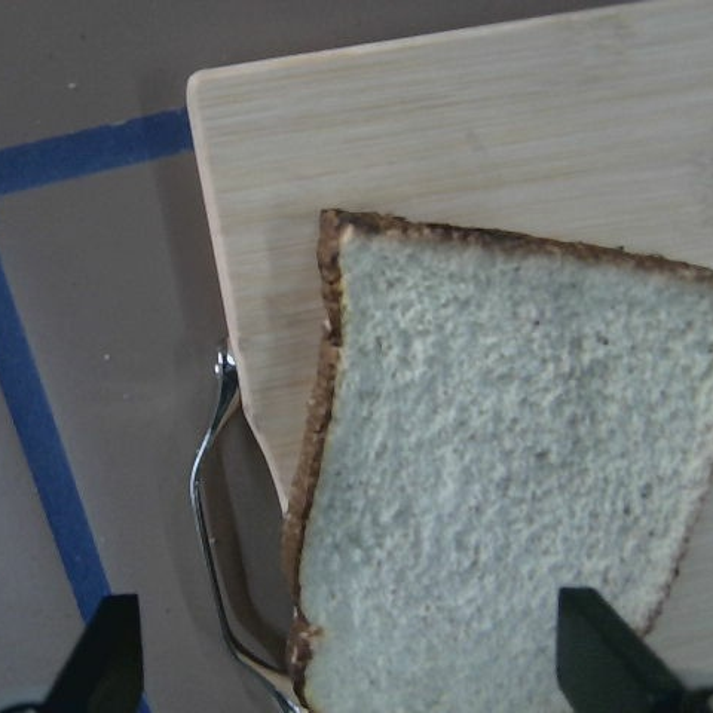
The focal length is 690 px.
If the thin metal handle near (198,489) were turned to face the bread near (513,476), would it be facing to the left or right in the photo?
Right.
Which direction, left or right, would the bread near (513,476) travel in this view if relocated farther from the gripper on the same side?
Right.
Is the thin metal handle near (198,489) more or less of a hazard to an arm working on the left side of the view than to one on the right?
More.
